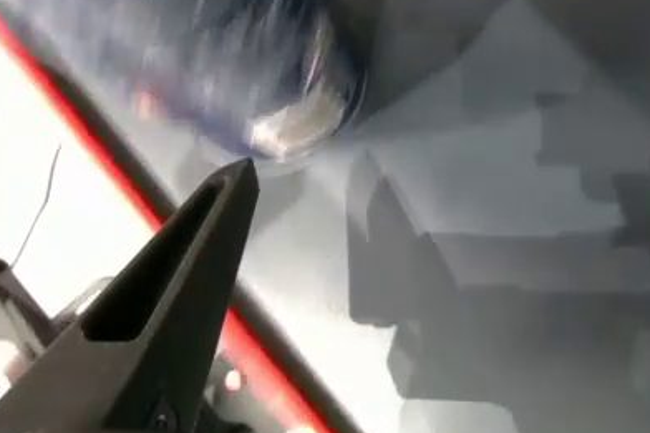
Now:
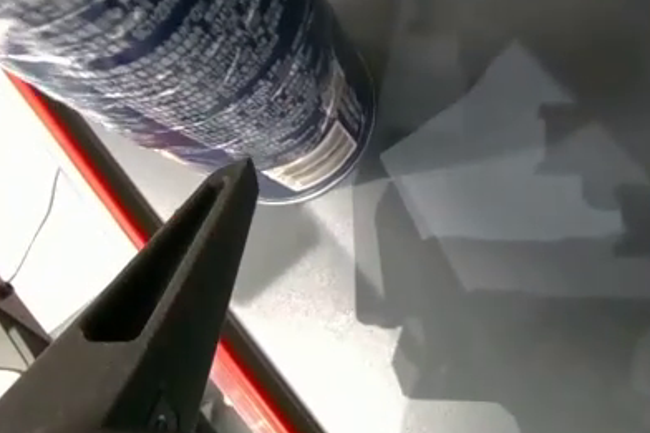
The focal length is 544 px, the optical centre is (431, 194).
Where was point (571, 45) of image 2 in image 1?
[567, 4]
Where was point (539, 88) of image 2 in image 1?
[535, 48]
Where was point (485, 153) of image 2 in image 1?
[479, 114]
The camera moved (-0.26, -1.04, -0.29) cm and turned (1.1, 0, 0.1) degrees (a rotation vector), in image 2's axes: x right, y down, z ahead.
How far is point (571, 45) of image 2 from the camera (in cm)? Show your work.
Match in image 1: (567, 4)
Lens distortion: small
Without the rotation = (567, 4) rotated by (-1.1, 0, -0.1) degrees = (566, 15)
Parallax in y = 15 - 45 = -30 px
Pixels from centre = 15 - 194 = -179 px
Depth = (focal length * move down - pixels from centre * move ahead) / parallax = (544 * (-1.04) - (-179) * (-0.29)) / (-30) = (-565.76 - 51.91) / (-30) = -617.67 / (-30) = 20.6 cm
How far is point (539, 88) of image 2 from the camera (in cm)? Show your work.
Match in image 1: (535, 48)
Lens distortion: small
Without the rotation = (535, 48) rotated by (-1.1, 0, -0.1) degrees = (534, 59)
Parallax in y = 59 - 88 = -29 px
Pixels from centre = 59 - 194 = -135 px
Depth = (focal length * move down - pixels from centre * move ahead) / parallax = (544 * (-1.04) - (-135) * (-0.29)) / (-29) = (-565.76 - 39.15) / (-29) = -604.91 / (-29) = 20.9 cm
